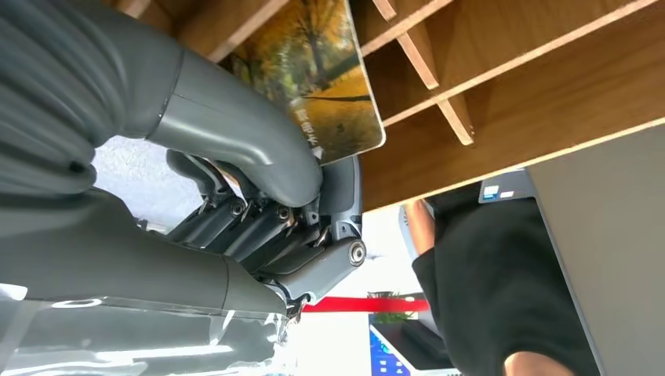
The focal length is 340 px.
the spot at pixel x=425, y=314 distance from viewpoint - 1.24 m
